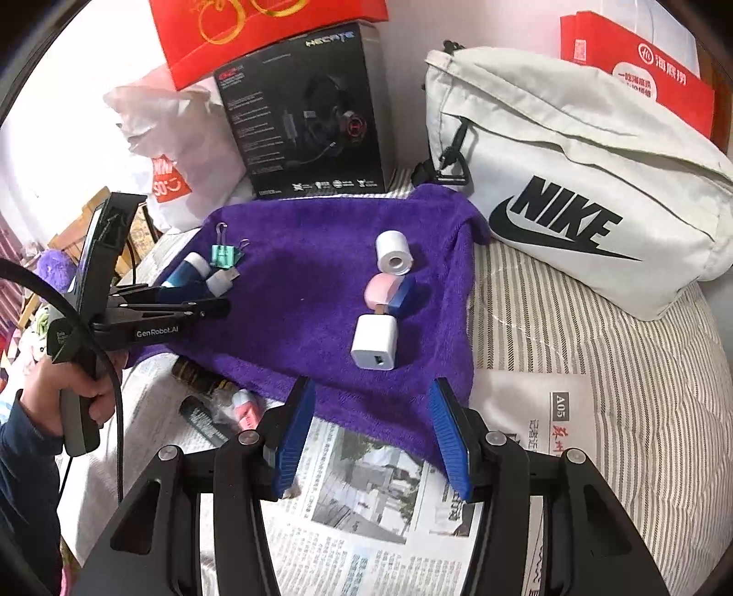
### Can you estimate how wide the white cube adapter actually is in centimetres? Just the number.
2.8

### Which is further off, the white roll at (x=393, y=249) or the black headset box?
black headset box

